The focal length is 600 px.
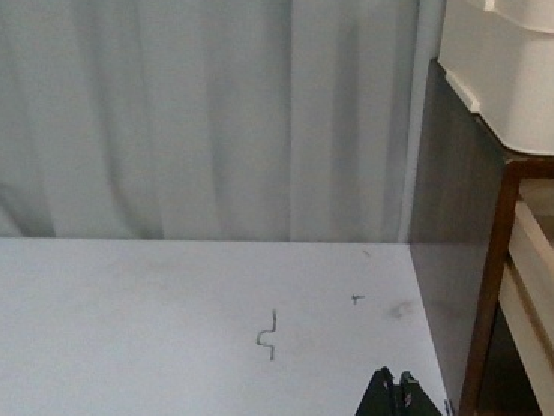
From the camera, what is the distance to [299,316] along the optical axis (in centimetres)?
56.7

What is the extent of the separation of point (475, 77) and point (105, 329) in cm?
38.5

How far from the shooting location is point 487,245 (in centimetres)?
36.2

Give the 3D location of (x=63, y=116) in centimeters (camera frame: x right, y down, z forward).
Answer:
(-21.3, -9.1, 62.8)

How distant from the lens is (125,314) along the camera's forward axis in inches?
22.65

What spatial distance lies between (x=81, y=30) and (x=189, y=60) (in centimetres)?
10.2

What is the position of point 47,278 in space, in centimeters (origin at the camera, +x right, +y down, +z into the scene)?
(-23.7, 7.4, 63.6)

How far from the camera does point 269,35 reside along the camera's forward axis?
580 mm

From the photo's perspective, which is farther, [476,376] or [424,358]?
[424,358]

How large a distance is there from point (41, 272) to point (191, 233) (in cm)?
16.2

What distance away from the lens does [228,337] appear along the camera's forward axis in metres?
0.541

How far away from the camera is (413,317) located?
558 millimetres

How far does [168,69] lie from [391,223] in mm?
283

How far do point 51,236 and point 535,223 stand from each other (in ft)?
1.822

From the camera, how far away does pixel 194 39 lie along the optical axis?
581 millimetres

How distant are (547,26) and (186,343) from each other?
1.252ft

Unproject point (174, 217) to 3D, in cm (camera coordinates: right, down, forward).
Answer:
(-11.2, 1.1, 67.9)

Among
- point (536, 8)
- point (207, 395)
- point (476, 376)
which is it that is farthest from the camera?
point (207, 395)

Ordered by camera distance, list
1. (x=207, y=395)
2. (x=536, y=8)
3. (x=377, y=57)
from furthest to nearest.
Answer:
(x=377, y=57)
(x=207, y=395)
(x=536, y=8)

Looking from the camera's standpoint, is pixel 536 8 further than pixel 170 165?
No

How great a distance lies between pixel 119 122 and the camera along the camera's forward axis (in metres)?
0.630

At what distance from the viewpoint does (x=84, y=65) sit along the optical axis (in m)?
0.601

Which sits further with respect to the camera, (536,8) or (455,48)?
(455,48)
